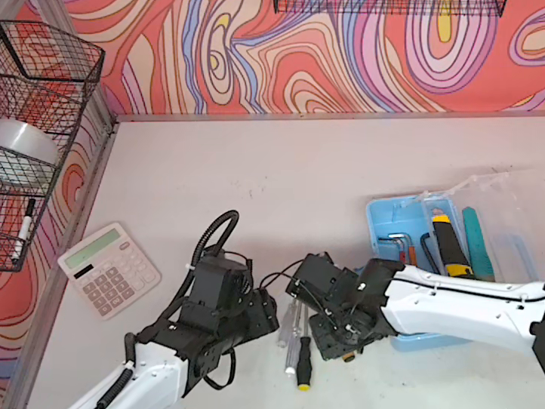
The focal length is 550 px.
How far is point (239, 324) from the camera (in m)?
0.76
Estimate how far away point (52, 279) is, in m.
1.03
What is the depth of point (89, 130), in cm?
121.9
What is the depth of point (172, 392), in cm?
58.4
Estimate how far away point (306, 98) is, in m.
1.25
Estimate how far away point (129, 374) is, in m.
0.55
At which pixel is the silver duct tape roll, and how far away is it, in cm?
(20, 155), 71.1 cm
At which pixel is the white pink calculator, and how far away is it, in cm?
(112, 271), 96.5 cm
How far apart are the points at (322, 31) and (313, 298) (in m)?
0.62
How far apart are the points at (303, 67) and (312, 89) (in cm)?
6.3
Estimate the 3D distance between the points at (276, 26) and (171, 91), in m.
0.30
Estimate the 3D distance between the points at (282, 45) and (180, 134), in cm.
33.0
